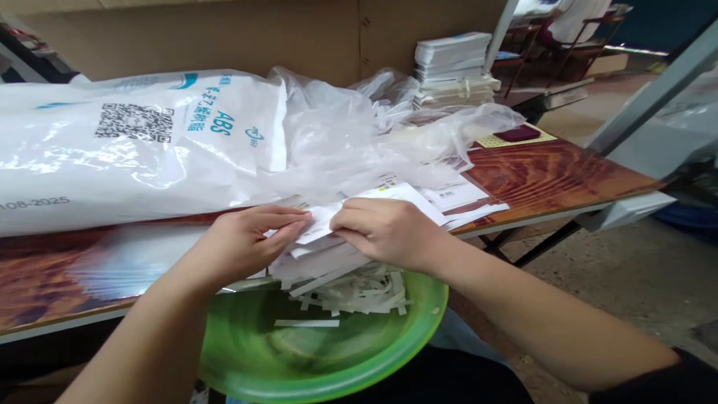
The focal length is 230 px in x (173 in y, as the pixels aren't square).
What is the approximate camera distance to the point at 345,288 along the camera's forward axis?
39.4 cm

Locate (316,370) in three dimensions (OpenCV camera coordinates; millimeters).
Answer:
(-56, 294, 285)

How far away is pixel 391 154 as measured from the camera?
37.0cm

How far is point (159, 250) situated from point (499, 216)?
1.580 ft

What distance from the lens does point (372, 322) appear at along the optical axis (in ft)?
1.142

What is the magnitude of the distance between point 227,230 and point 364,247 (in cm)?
12.0

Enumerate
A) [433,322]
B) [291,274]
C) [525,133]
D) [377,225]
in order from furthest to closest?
[525,133], [291,274], [433,322], [377,225]

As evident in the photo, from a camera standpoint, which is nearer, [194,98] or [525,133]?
[194,98]

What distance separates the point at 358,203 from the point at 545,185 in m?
0.354

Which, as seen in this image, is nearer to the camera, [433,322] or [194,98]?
[433,322]

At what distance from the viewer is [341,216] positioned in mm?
204

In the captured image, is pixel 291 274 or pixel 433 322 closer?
pixel 433 322

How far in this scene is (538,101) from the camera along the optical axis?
2.580ft

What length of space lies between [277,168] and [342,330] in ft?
1.105

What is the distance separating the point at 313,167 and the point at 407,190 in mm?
147

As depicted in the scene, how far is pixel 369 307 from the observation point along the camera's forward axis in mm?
367

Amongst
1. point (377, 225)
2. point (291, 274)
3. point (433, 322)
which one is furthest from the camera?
point (291, 274)

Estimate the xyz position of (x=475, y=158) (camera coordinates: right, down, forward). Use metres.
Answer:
(0.228, -0.112, 0.465)

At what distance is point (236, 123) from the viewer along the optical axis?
0.366 metres

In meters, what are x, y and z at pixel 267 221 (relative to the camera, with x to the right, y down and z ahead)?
(-0.089, 0.025, 0.228)

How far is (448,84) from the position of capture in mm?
585

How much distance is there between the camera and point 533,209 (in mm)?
342

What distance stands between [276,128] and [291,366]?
0.469 m
